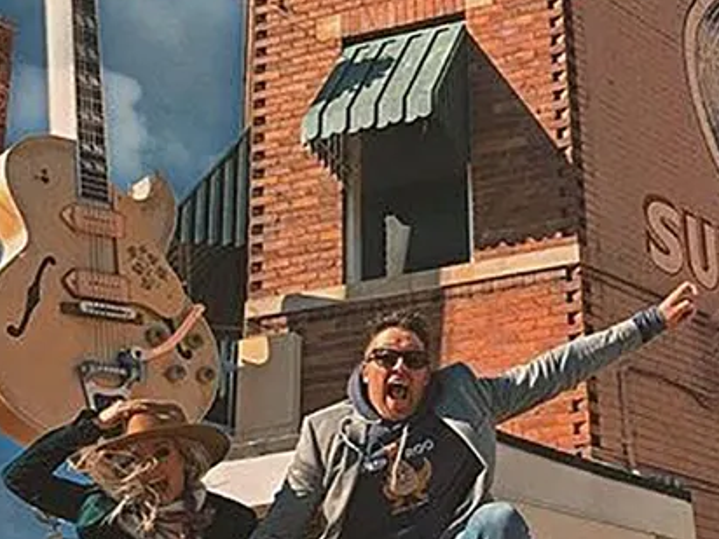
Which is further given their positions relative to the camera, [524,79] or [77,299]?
[524,79]

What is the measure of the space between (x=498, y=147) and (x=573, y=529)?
3.41m

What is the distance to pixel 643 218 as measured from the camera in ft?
37.2

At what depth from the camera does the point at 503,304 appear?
10587mm

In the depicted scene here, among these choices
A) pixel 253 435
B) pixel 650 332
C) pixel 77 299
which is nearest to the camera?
pixel 650 332

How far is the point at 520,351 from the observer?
34.1 feet

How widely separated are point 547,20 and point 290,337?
3.18 metres

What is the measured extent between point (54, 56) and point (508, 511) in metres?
6.98

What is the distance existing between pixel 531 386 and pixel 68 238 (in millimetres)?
4915

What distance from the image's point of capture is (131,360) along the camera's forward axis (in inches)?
336

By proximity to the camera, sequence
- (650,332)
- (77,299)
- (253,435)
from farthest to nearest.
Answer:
(253,435) > (77,299) > (650,332)

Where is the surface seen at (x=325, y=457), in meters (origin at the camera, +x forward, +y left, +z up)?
(4.55, 0.11, -0.58)

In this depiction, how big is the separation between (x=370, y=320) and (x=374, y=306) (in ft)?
0.38

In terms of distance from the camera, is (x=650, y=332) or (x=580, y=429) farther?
(x=580, y=429)

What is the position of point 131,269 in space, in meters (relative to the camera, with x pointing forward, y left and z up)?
(8.99, 1.36, -0.01)

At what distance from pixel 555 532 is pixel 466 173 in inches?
137

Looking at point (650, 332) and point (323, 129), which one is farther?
point (323, 129)

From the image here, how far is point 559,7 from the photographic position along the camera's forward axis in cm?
1146

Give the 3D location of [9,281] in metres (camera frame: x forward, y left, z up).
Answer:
(8.40, 1.94, -0.07)

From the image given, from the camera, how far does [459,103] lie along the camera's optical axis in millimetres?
11250

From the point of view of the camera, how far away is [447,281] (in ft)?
35.6

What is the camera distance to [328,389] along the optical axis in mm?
10714

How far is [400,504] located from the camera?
14.3 feet
